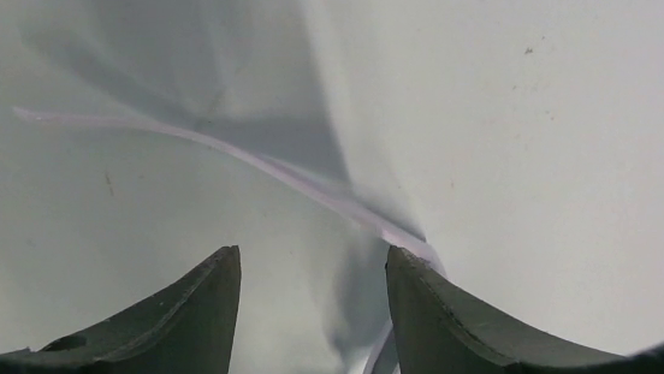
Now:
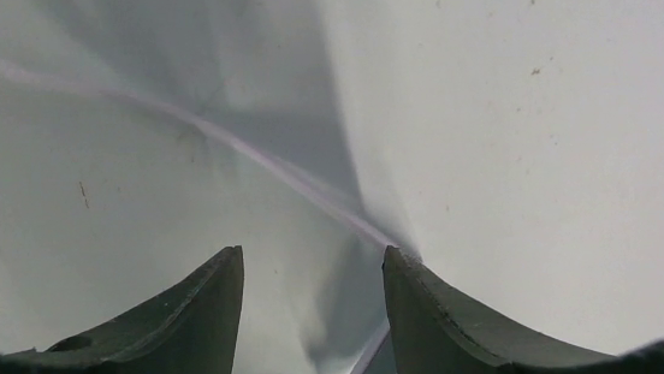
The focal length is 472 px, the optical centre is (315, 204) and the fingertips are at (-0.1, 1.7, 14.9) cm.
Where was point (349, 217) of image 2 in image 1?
[351, 208]
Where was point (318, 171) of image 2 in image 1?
[318, 164]
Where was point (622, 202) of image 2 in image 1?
[623, 174]
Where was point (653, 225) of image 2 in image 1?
[655, 196]
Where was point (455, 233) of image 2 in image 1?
[458, 214]
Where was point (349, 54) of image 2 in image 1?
[344, 48]
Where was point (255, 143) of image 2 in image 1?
[252, 149]
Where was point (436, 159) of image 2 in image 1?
[434, 142]
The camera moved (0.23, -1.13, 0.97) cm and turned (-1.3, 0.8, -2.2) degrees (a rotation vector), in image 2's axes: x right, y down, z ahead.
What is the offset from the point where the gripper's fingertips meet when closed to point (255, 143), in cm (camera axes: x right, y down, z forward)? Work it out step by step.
Match in image 1: (252, 149)
Lens distortion: small
With the camera's turn undone = (252, 149) rotated by (1.3, -0.8, 2.2) degrees = (247, 135)
Disparity in x = 247 − 255 = -8 px, too small to triangulate
Estimated depth ≈ 15.6 cm
Right of the camera = (x − centre x) × depth ÷ focal length = (255 − 315) × 15.6 ÷ 472 = -2.0 cm
Down from the camera = (y − centre y) × depth ÷ focal length = (143 − 204) × 15.6 ÷ 472 = -2.0 cm
From the fingertips = (right, down, depth) − fingertips = (-2.0, -2.0, 15.6) − (-0.1, 1.7, 14.9) = (-1.9, -3.7, 0.7) cm
Between the fingers? no
